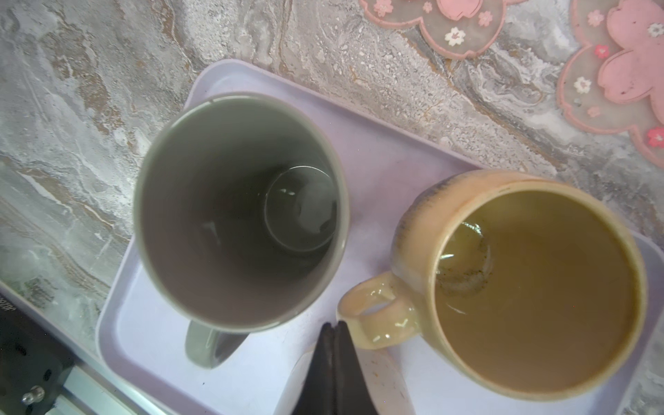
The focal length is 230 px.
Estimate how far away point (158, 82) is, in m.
0.216
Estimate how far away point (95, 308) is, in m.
0.216
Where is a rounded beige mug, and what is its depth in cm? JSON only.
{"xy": [520, 284], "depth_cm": 14.8}
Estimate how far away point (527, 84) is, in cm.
18.5
